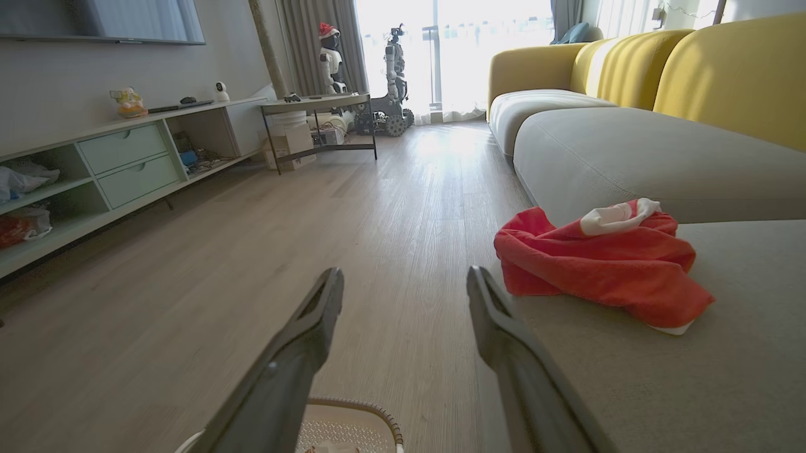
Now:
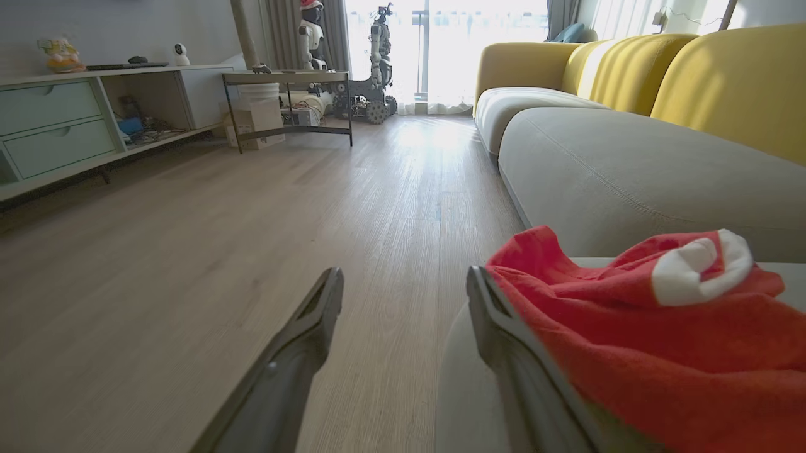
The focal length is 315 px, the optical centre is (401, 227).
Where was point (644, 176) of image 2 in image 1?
[628, 166]
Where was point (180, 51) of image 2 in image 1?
[220, 89]
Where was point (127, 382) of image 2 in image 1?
[233, 355]
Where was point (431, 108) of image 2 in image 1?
[446, 116]
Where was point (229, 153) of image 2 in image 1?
[270, 175]
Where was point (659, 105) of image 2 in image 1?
[660, 98]
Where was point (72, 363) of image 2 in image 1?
[186, 347]
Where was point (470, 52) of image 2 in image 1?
[480, 60]
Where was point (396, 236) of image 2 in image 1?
[426, 235]
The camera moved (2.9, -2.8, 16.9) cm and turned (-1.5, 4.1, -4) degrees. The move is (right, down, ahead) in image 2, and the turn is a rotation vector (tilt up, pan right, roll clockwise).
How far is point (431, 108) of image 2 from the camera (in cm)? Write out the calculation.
Match in image 1: (446, 116)
Lens distortion: small
Without the rotation = (446, 116) rotated by (1.5, -4.1, 4) degrees = (431, 110)
Parallax in y = 110 - 108 = 2 px, too small to triangulate
Depth ≈ 371.6 cm
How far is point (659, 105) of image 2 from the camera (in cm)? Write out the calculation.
Match in image 1: (660, 98)
Lens distortion: small
Without the rotation = (660, 98) rotated by (1.5, -4.1, 4) degrees = (635, 113)
Parallax in x = 635 - 659 = -24 px
Pixels from centre = 635 - 401 = 234 px
Depth = (focal length × move right - pixels from centre × move ahead) / parallax = (315 × 2.9 - 234 × 16.9) / (-24) = (913.5 - 3954.6) / (-24) = -3041.1 / (-24) = 126.7 cm
